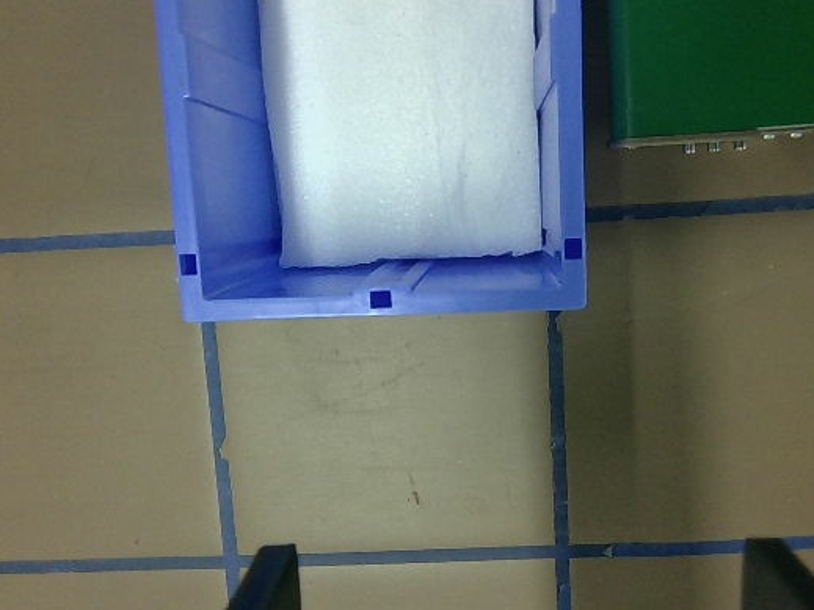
how far away is the white foam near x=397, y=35 from the camera in this shot
In cm, please. approximately 44.1 centimetres
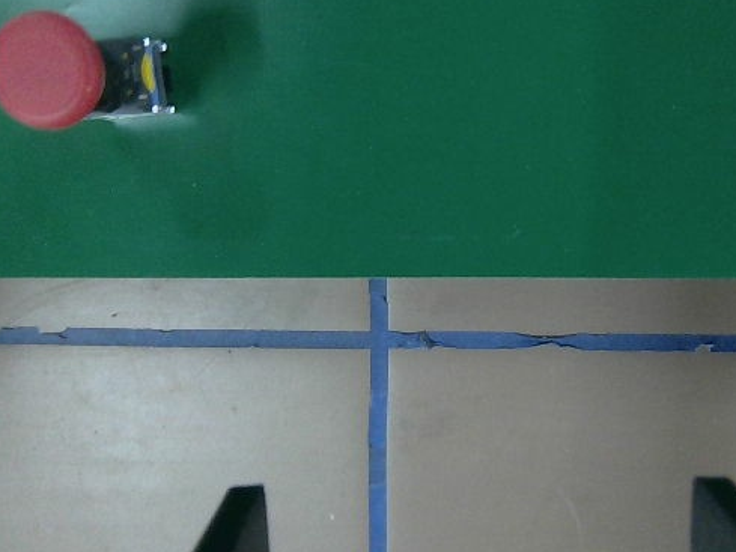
how far away is the red button from the camera in this shot
In cm, please. approximately 25.2 centimetres
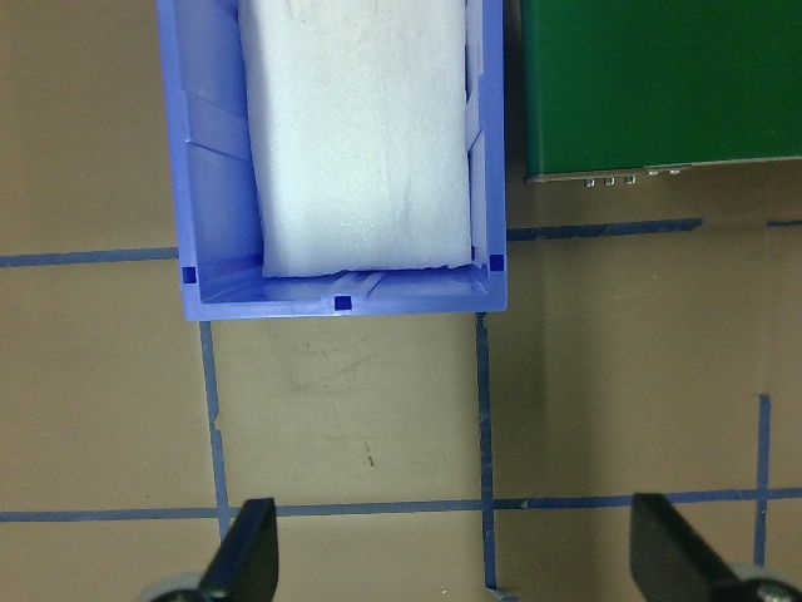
how far away is the white foam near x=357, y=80 from the camera in this shot
In cm, please. approximately 44.0 centimetres
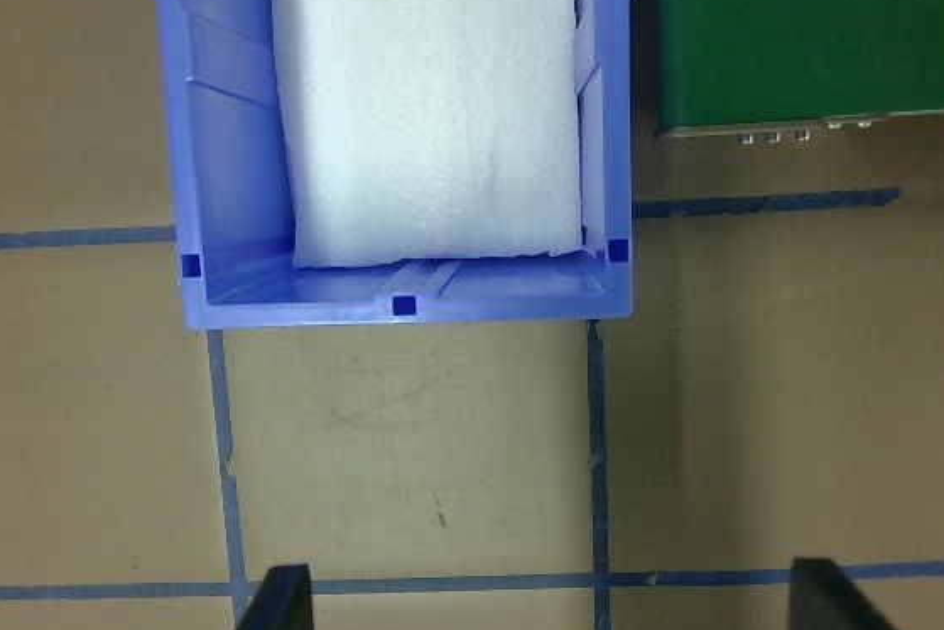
how far away is the white foam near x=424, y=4 from the camera in this shot
In cm, please. approximately 42.9 centimetres
